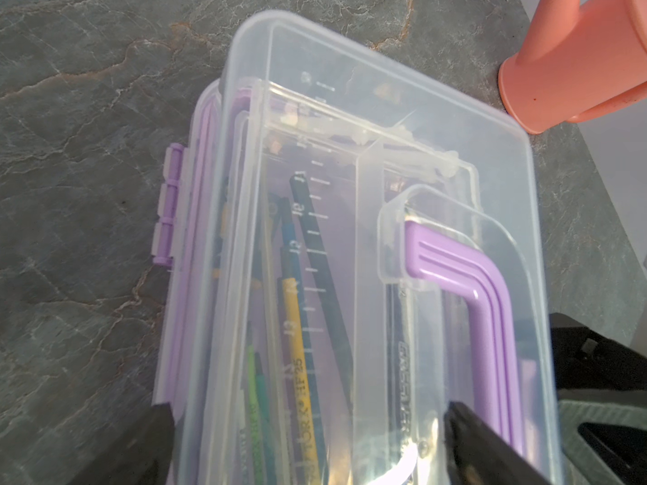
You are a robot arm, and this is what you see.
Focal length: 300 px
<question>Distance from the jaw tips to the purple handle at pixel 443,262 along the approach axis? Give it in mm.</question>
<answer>35 mm</answer>
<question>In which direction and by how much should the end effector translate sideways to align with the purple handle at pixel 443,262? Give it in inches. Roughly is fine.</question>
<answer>2 in to the right</answer>
